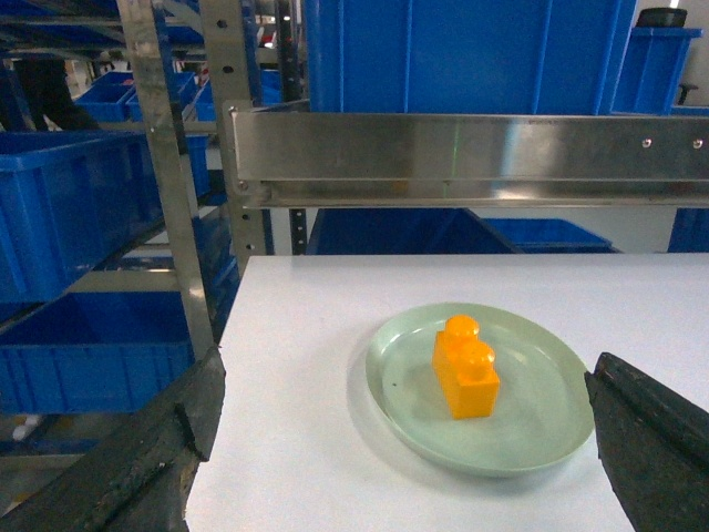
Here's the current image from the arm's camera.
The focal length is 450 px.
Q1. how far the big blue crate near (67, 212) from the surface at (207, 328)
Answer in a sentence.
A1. The distance of the big blue crate near (67, 212) from the surface at (207, 328) is about 10.3 inches.

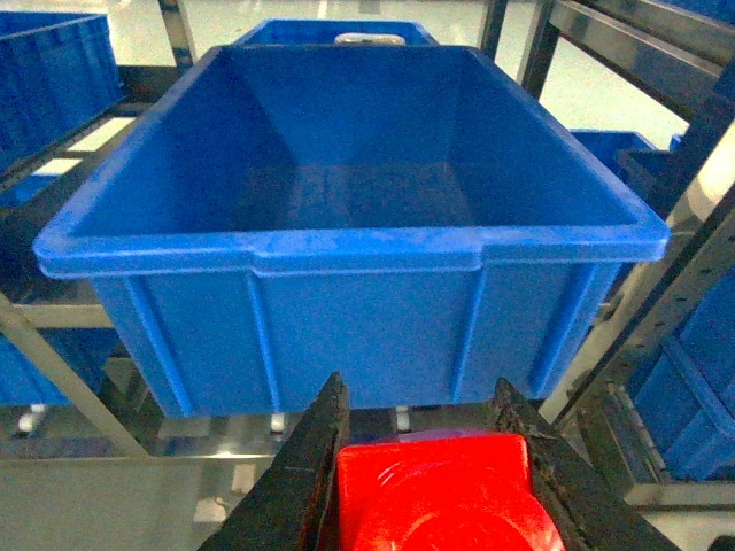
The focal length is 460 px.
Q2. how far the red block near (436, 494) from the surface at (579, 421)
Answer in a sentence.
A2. The distance of the red block near (436, 494) from the surface at (579, 421) is about 33.5 inches.

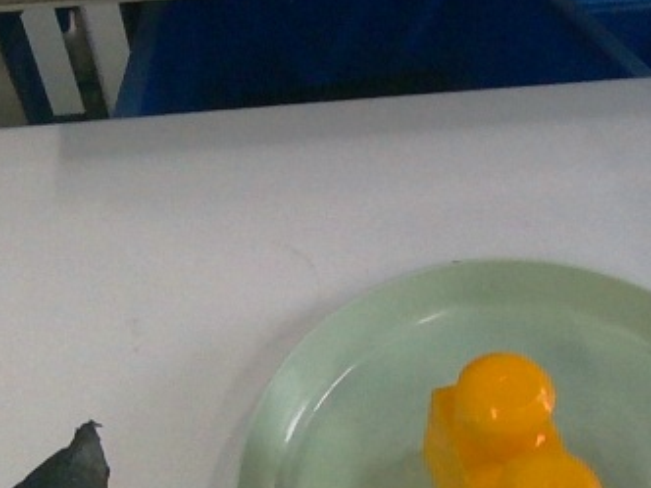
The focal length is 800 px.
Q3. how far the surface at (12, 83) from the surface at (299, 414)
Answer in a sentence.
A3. The distance of the surface at (12, 83) from the surface at (299, 414) is about 13.2 inches.

